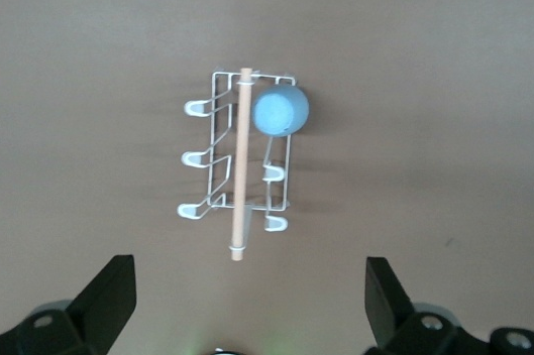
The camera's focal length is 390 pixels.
- Estimate depth: the cup located at <281, 110>. In inches, please. No need to be exact. Return JSON.
- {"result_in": 19}
- Which way to the holder located at <241, 168> from the tool tip, left or right? Return JSON.
- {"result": "left"}
- If the end effector travels 30 in straight along where it's pointed, does it stop short of the holder located at <241, 168>? Return JSON.
- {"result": false}
- Do we move right or left to line up with the cup located at <281, 110>? Return JSON.
- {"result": "right"}
- On the wrist camera, does the arm need to shift up or down to be pointed dead at the cup located at <281, 110>? Return JSON.
- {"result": "up"}
